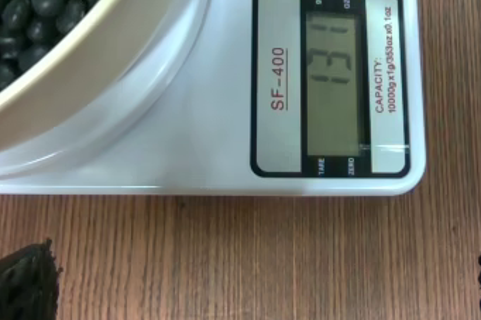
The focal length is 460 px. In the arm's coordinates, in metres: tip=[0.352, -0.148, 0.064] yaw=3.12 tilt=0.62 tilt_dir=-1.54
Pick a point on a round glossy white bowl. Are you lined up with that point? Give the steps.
Round glossy white bowl: pixel (61, 83)
Going straight down, the gripper lands at: (283, 234)
Error right in the picture ≈ -0.037 m
Error up in the picture ≈ 0.035 m
Picture right, in the arm's axes = (cos(yaw), sin(yaw)) = (cos(3.12), sin(3.12)) = (-1.000, 0.022)
Picture up, in the arm's axes = (-sin(yaw), cos(yaw)) = (-0.022, -1.000)
Move = error right · picture right + error up · picture up = -0.037 · (-1.000, 0.022) + 0.035 · (-0.022, -1.000) = (0.036, -0.036) m
New position = tip + move = (0.352, -0.148) + (0.036, -0.036) = (0.388, -0.184) m
Length of the move = √(0.036² + (-0.036)²) = 0.051 m
Lined up (within 0.02 m)? 0.051 ≥ 0.02, so no
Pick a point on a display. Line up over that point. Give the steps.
Display: pixel (330, 30)
Going straight down, the gripper lands at: (283, 234)
Error right in the picture ≈ 0.016 m
Error up in the picture ≈ 0.073 m
Picture right, in the arm's axes = (cos(yaw), sin(yaw)) = (cos(3.12), sin(3.12)) = (-1.000, 0.022)
Picture up, in the arm's axes = (-sin(yaw), cos(yaw)) = (-0.022, -1.000)
Move = error right · picture right + error up · picture up = 0.016 · (-1.000, 0.022) + 0.073 · (-0.022, -1.000) = (-0.018, -0.073) m
New position = tip + move = (0.352, -0.148) + (-0.018, -0.073) = (0.334, -0.221) m
Length of the move = √((-0.018)² + (-0.073)²) = 0.075 m
Already lined up (within 0.02 m)? 0.075 ≥ 0.02, so no
